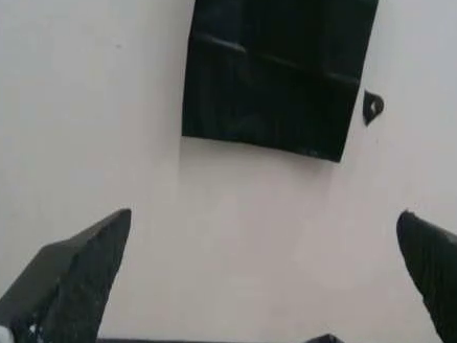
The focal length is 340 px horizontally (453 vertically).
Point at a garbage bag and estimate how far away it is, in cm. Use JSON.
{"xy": [280, 36], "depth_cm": 55.5}
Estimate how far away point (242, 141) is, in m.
0.608
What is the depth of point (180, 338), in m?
0.762
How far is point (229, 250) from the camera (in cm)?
70.9
